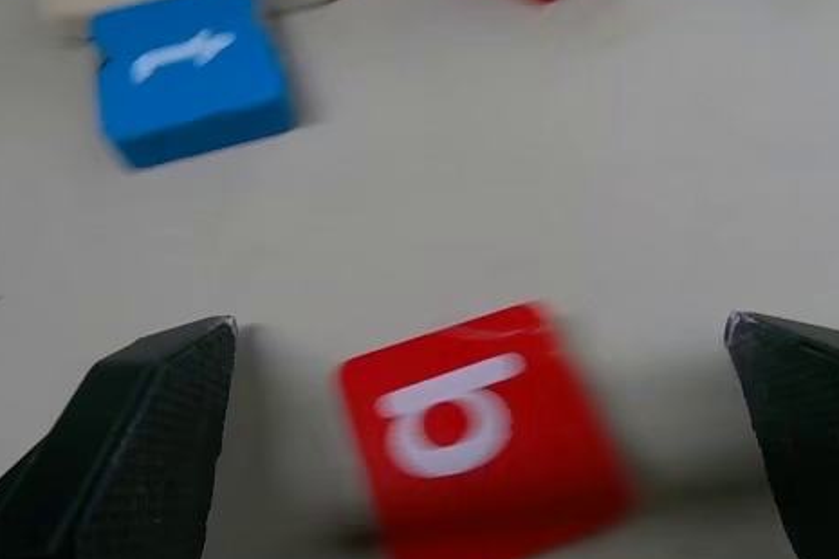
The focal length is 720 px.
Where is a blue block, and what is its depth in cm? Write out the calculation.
Position in the image: (193, 80)
Endpoints: (98, 96), (275, 52)
Size in the image = sqrt((275 - 98)**2 + (96 - 52)**2) = 182 px
Physical size ~ 3.1 cm
Distance = focal length * physical size / size in the image = 720 * 3.1 / 182 = 12.3 cm
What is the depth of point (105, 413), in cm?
6.8
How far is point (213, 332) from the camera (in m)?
0.09
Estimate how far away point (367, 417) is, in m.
0.10
